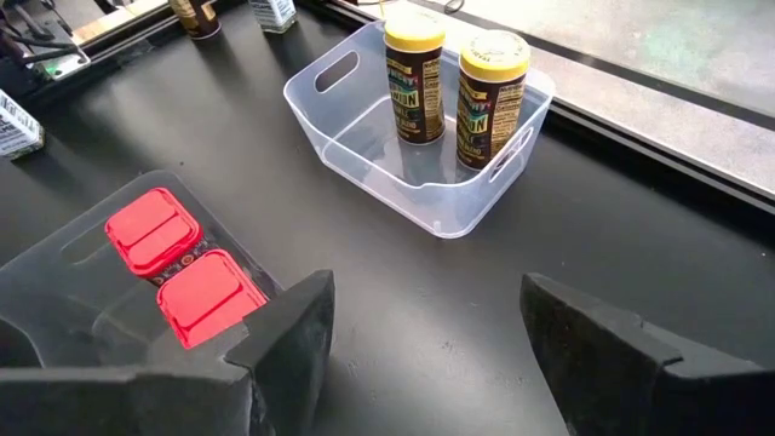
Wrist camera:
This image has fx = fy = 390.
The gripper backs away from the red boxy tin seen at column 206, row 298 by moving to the right.
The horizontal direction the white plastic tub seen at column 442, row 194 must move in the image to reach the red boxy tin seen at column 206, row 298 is left.
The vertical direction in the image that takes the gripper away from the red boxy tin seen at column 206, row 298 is up.
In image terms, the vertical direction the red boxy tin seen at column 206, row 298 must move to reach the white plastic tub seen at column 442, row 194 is up.
